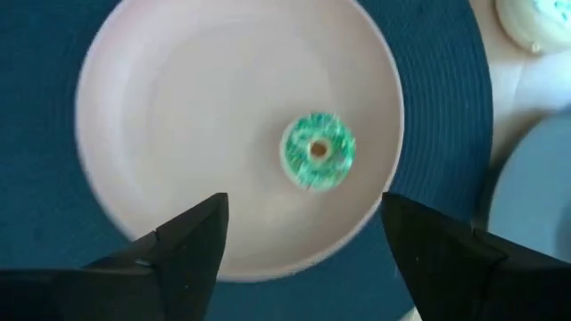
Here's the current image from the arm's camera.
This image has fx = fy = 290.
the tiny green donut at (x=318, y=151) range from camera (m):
0.182
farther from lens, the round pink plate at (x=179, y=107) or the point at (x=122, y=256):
round pink plate at (x=179, y=107)
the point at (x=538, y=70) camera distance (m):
0.223
